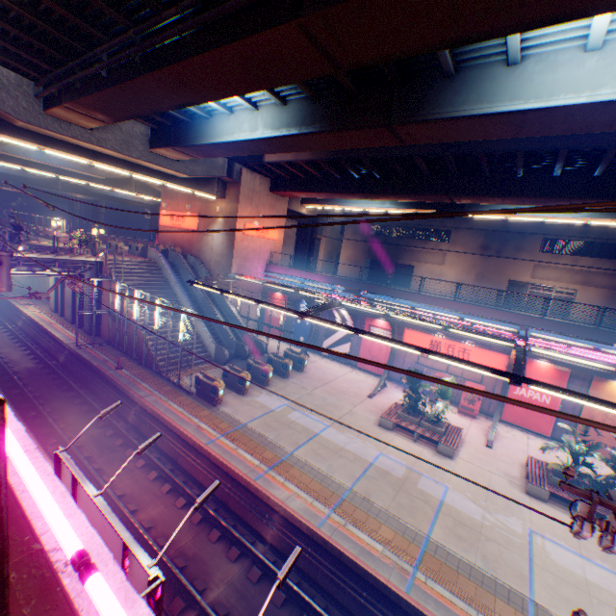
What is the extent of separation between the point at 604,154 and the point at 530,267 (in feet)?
80.2

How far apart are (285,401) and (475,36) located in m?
17.2

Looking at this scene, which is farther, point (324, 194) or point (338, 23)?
point (324, 194)

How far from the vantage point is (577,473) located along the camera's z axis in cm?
1338

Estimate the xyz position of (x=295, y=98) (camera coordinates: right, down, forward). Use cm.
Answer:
(-52, -912, 1341)

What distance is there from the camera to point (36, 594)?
155 cm

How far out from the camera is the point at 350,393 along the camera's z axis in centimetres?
2098

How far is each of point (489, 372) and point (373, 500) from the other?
711cm

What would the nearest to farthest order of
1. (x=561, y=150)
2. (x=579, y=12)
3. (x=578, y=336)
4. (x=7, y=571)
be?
(x=7, y=571)
(x=579, y=12)
(x=561, y=150)
(x=578, y=336)

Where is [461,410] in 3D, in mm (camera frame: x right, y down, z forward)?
(10163, 6786, 20391)

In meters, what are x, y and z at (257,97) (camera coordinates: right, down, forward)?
(-2.31, -9.63, 14.11)

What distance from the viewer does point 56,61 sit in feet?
44.4

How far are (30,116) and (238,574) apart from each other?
22.1m

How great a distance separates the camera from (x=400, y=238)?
43.8 meters

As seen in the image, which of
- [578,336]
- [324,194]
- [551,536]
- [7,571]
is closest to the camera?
[7,571]

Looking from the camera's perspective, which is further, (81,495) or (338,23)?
(338,23)

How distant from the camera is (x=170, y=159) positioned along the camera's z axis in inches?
842

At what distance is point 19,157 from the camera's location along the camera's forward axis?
1013 inches

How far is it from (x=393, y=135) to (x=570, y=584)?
16.4m

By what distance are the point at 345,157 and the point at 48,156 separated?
2589 cm

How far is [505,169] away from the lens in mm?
18172

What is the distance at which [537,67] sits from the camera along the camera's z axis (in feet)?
28.5

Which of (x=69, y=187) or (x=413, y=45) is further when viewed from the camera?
(x=69, y=187)
